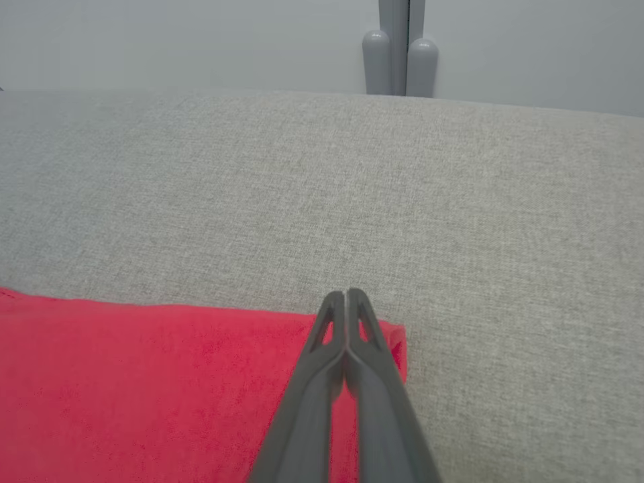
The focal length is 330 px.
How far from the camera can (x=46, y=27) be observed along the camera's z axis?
63.4cm

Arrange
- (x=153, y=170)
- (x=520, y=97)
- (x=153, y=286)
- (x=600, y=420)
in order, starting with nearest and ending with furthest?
1. (x=600, y=420)
2. (x=153, y=286)
3. (x=153, y=170)
4. (x=520, y=97)

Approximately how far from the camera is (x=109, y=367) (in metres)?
0.129

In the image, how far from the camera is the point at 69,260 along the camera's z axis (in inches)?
7.57

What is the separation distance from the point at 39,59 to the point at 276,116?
0.787 meters

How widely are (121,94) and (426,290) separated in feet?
0.977

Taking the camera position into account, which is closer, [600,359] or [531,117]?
[600,359]

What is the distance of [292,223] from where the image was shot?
0.179 m

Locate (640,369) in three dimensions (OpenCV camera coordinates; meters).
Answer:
(0.124, 0.049, 0.116)

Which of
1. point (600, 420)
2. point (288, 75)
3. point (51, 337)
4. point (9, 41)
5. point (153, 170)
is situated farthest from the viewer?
point (9, 41)

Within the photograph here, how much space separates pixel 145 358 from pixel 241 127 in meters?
0.161

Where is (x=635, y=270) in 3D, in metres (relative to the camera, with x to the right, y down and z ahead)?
(0.139, 0.012, 0.136)

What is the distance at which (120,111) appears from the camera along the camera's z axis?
27.6cm

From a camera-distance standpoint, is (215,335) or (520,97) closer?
(215,335)

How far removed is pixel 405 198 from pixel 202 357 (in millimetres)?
123

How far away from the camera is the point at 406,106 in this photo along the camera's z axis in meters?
0.222

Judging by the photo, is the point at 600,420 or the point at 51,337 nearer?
the point at 600,420

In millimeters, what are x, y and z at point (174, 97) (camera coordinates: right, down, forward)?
(-116, -113, 276)

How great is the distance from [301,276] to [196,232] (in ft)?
0.221

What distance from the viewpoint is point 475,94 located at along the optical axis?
0.471 m

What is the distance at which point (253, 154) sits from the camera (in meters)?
0.215

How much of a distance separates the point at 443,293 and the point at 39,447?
0.170m

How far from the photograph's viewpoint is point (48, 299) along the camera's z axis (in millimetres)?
172
